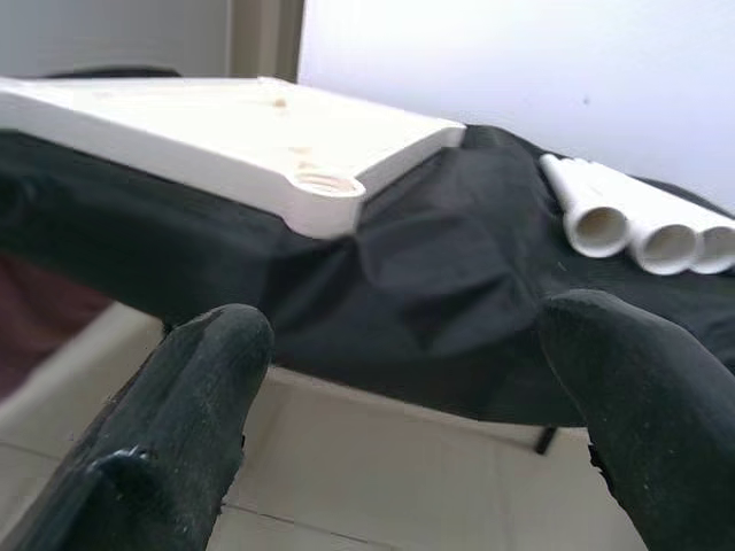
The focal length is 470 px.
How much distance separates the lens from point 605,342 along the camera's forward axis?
0.080 meters

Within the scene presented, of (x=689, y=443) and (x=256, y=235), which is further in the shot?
(x=256, y=235)

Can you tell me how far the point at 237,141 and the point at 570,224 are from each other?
0.849ft

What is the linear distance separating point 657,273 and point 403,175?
0.749 ft

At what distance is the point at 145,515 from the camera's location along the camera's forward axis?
60 mm

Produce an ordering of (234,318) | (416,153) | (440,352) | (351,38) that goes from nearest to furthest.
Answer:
(234,318) < (440,352) < (416,153) < (351,38)

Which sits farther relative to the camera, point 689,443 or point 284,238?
point 284,238

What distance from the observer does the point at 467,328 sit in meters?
0.266

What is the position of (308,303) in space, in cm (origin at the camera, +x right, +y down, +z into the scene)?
(-3.5, 2.0, 28.0)

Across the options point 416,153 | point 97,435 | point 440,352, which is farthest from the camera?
point 416,153

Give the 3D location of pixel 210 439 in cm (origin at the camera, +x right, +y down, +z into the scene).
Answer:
(-2.4, 2.6, 7.0)

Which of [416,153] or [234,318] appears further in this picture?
[416,153]

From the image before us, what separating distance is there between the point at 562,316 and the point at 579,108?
864 mm

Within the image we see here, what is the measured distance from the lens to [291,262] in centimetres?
27.6

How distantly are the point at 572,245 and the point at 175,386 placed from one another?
1.105ft

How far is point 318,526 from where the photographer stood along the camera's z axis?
3.066ft

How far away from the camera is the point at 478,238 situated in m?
0.315

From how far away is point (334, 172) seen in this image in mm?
309

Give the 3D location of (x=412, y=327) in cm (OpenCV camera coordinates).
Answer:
(2.7, 3.3, 26.8)

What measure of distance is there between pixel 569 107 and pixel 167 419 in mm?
918

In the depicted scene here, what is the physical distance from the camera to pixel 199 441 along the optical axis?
0.067 m

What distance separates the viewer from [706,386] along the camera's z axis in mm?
64
